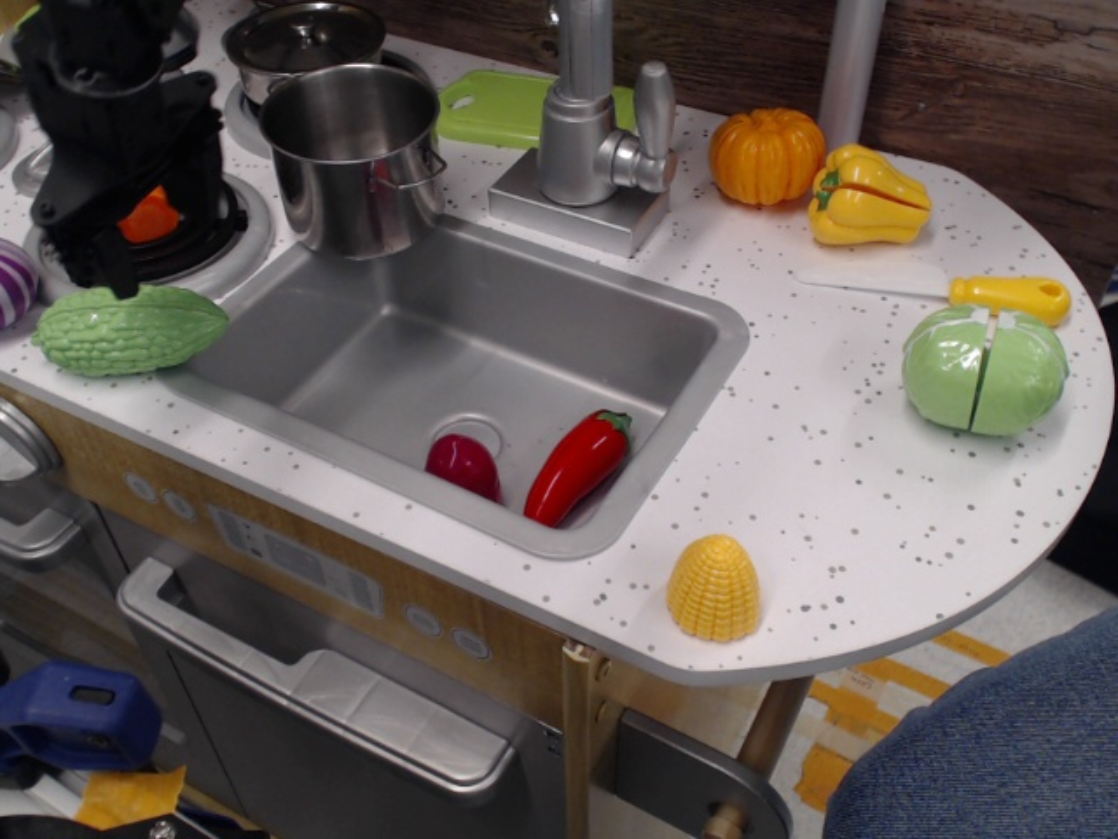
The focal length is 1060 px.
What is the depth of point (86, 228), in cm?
42.7
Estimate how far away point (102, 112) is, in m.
0.40
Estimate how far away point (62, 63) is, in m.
0.39
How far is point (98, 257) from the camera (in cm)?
43.4
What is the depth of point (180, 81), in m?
0.46
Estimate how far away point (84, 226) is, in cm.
42.7
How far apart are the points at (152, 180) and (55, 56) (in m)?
0.07
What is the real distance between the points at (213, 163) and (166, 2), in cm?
9.9
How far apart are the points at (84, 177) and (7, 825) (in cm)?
25.7
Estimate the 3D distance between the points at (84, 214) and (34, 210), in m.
0.02
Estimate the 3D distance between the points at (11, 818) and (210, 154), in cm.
29.6
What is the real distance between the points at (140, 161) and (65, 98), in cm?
3.6
